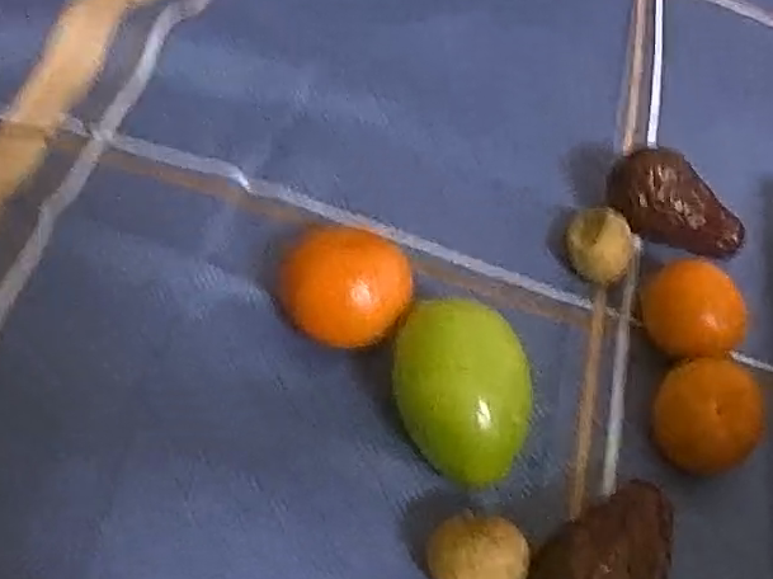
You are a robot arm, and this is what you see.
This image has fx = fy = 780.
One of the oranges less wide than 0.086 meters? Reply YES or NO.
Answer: YES.
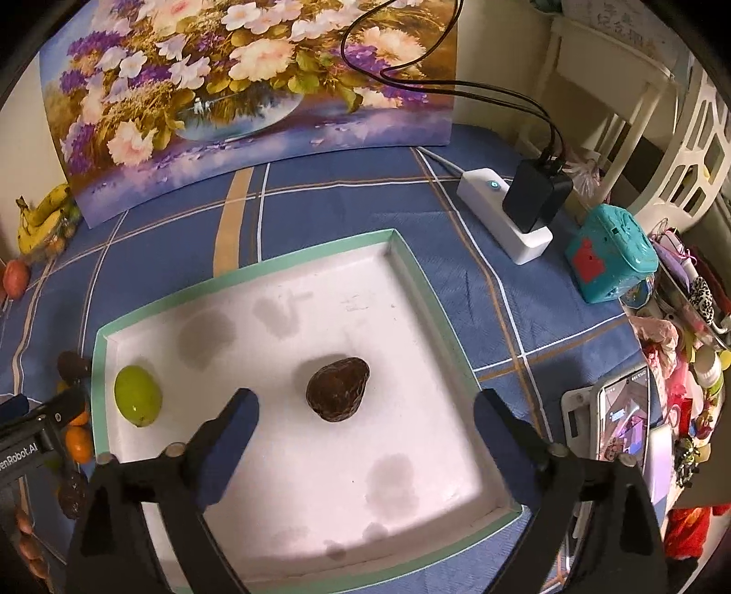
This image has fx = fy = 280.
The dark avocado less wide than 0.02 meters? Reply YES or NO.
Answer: NO.
